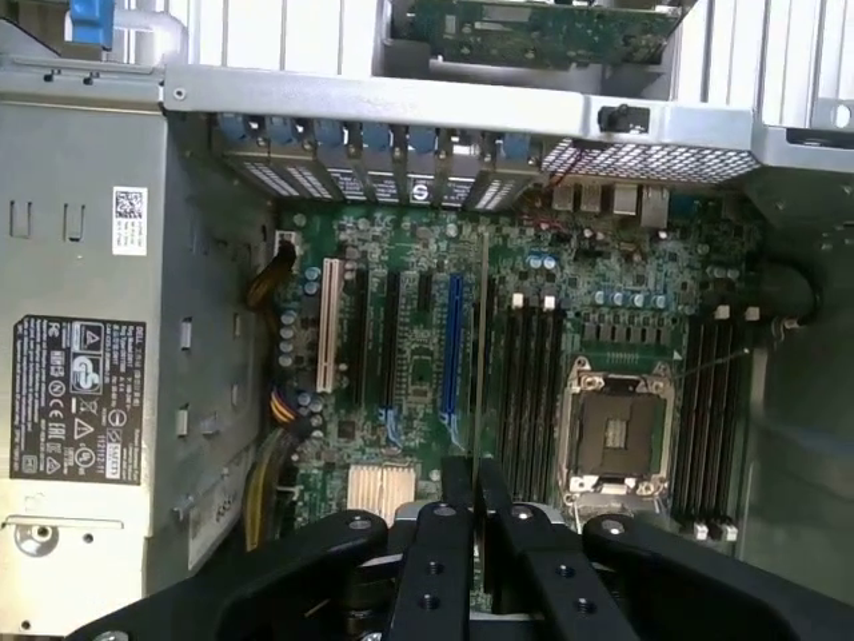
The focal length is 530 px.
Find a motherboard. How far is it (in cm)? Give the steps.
Location: (523, 337)
Edges: (276, 354), (737, 356)
Span in pixels = sqrt((737 - 276)**2 + (356 - 354)**2) = 461 px
Physical span ~ 31.1 cm
Depth = focal length * physical span / span in pixels = 530 * 31.1 / 461 = 35.8 cm
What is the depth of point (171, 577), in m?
0.235
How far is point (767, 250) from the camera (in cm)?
35.1
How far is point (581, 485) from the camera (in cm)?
35.8
